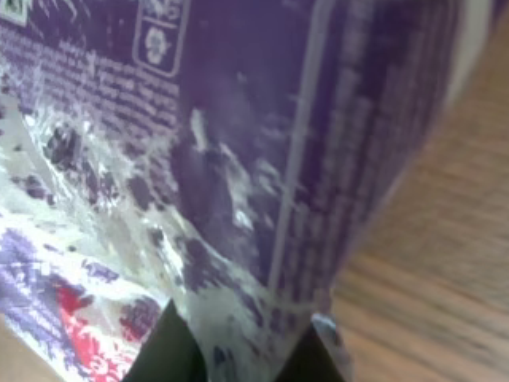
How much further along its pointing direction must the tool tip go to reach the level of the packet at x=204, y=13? 0.009 m
